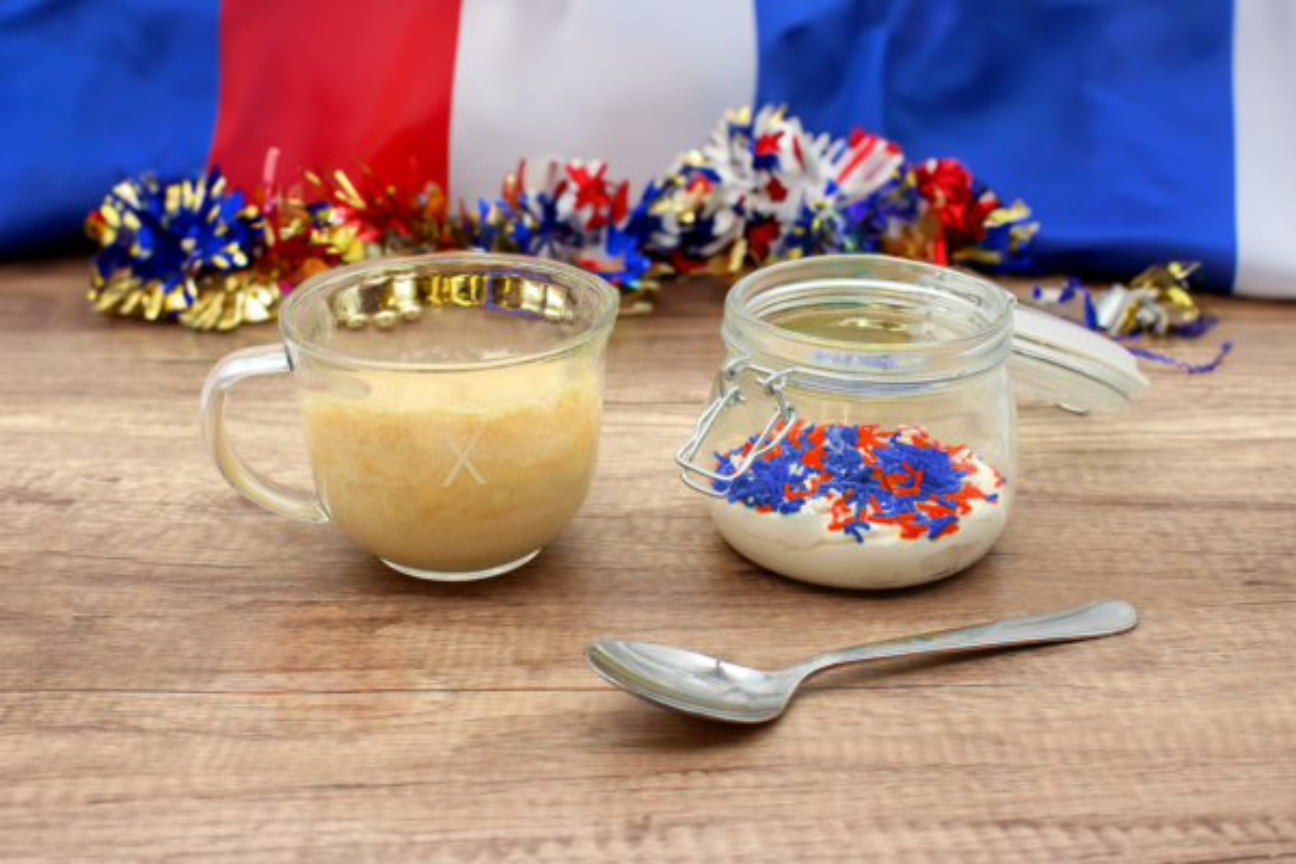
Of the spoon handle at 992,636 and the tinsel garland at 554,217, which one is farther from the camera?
The tinsel garland.

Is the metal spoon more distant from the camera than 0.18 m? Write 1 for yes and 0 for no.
1

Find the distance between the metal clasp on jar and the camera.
0.472 m.

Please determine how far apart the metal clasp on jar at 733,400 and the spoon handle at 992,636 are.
0.101 m.

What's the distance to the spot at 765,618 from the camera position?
0.457 m.

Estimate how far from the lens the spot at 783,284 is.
0.511 m.

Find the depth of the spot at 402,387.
0.432 m.

